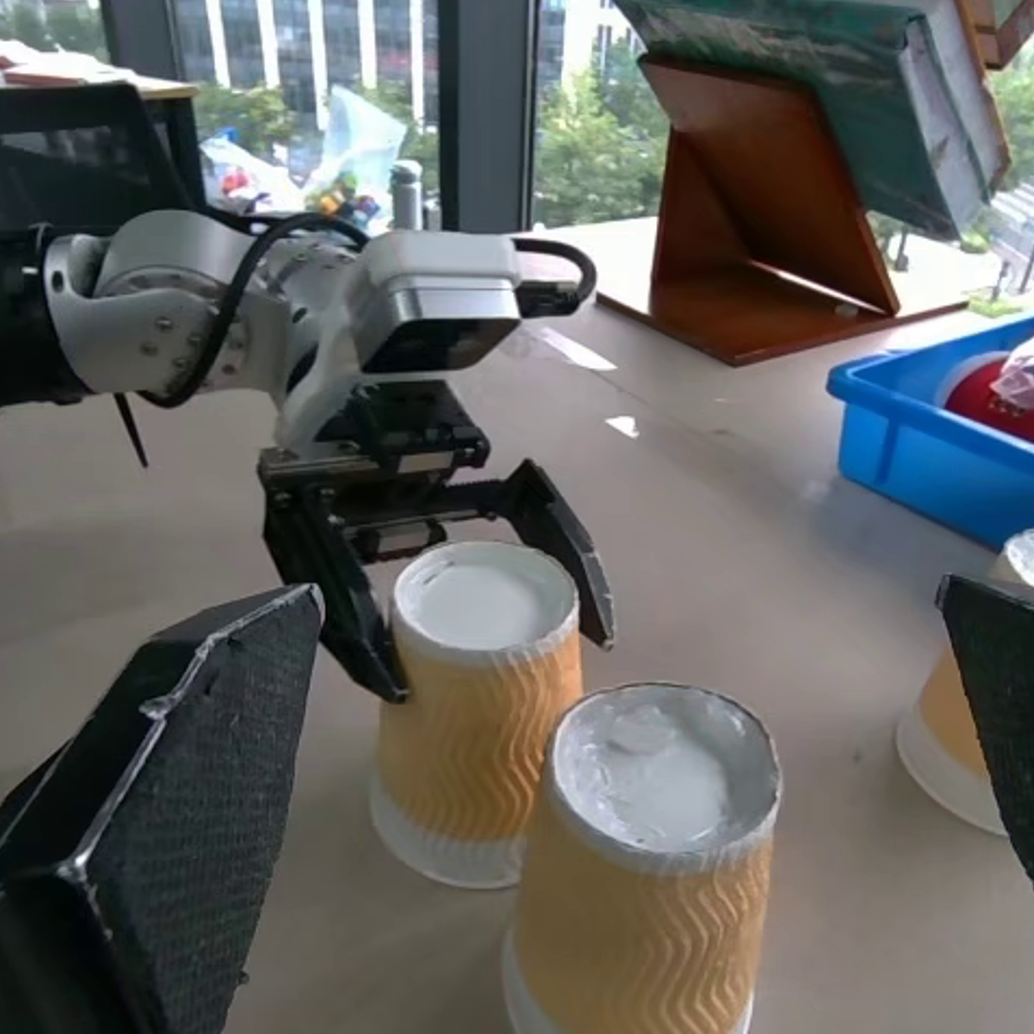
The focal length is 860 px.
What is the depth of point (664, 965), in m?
0.191
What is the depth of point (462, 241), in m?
0.259
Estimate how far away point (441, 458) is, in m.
0.285
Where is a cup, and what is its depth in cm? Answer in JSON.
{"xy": [636, 937], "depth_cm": 18.9}
